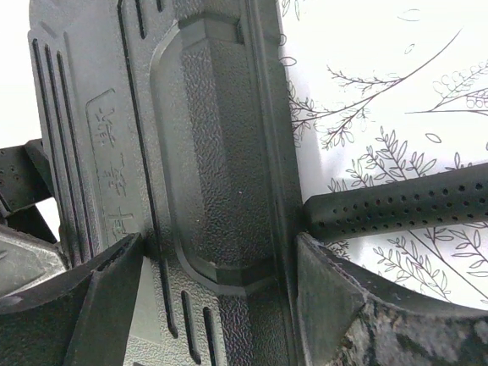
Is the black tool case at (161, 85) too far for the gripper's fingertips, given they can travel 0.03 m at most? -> Yes
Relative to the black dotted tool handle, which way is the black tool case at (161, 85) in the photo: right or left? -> Left
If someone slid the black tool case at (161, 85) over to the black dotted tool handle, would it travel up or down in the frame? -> Down
